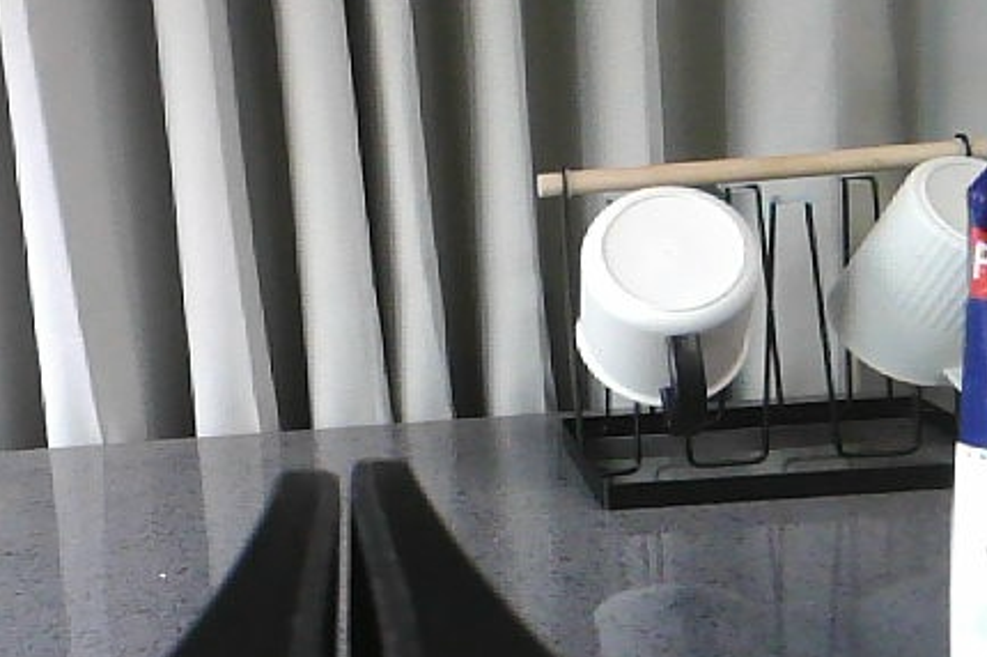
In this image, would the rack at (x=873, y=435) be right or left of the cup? right
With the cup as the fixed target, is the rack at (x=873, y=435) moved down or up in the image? up
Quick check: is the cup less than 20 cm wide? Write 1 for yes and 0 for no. 1
